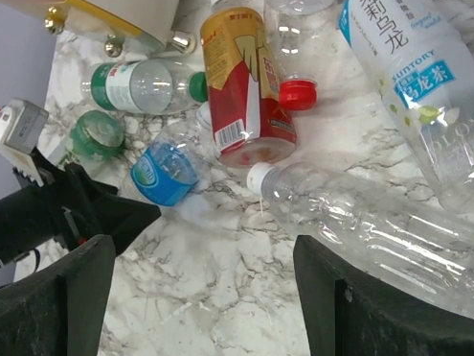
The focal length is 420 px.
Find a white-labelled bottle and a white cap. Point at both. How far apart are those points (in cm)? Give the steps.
White-labelled bottle: pixel (153, 86), depth ≈ 47.5 cm
White cap: pixel (260, 168), depth ≈ 36.7 cm
Difference across the image ≈ 15.0 cm
Depth difference = 47.5 - 36.7 = 10.8 cm
Distance = √(difference across the image² + depth difference²) = √(15.0² + 10.8²) = 18.5 cm
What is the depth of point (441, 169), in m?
0.252
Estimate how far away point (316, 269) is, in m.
0.117
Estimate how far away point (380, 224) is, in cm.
33.2
